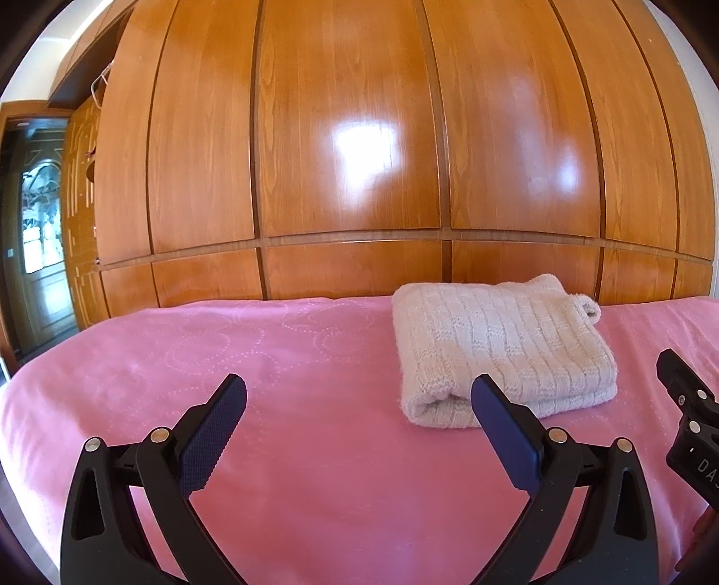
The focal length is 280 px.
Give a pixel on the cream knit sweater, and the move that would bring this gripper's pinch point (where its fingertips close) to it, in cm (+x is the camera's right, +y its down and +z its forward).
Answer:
[501,348], offset (12.3, 0.6, 8.3)

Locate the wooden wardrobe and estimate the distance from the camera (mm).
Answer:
[351, 134], 470 mm

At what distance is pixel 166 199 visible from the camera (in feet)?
1.857

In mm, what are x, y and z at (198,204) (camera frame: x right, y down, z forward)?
(-385, -233, 558)

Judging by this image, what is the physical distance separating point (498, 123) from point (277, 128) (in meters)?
0.451

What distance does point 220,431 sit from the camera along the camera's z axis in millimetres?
82

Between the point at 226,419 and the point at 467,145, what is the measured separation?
0.555 metres

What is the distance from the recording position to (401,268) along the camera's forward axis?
53.8cm

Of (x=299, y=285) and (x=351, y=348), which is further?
(x=299, y=285)

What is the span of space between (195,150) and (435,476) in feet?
2.489

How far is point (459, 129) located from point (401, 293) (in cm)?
36.9

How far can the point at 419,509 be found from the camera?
0.140 m

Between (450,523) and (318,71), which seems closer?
(450,523)

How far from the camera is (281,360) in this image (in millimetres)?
335

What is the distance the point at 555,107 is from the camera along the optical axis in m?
0.366

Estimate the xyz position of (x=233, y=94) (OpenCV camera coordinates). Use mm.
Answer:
(-295, -484, 468)

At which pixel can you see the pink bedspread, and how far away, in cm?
(269,360), 33.5 cm

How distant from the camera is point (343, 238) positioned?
1.764ft

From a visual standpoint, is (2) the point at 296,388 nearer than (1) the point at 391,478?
No

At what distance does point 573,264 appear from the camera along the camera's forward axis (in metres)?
0.471
